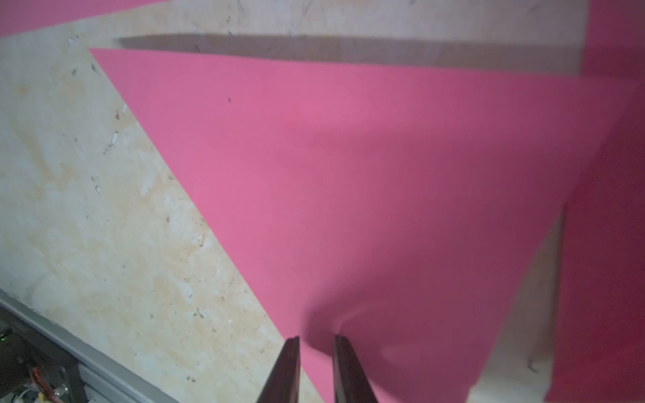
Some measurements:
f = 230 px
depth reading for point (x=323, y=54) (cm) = 8
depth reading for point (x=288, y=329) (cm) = 11
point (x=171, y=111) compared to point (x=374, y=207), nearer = point (x=374, y=207)
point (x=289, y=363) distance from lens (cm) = 7
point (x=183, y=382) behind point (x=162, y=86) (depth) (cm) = 6
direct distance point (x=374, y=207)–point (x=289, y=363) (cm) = 6
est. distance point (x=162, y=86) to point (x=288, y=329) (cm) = 12
